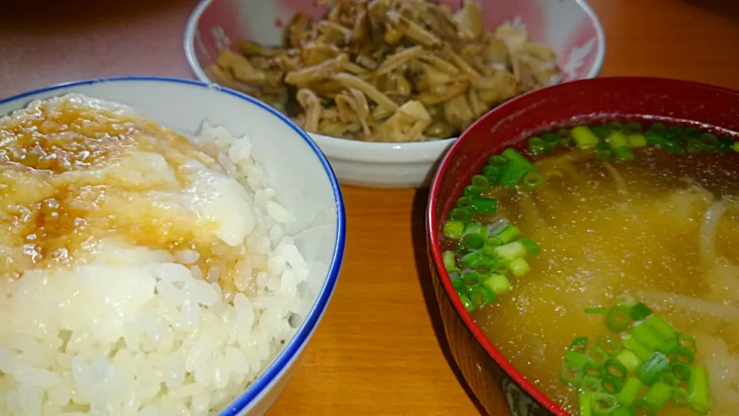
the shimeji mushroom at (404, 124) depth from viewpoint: 0.29m
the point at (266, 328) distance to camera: 0.23m
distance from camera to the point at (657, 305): 0.22m
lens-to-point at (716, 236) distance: 0.23m
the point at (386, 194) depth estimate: 0.29m
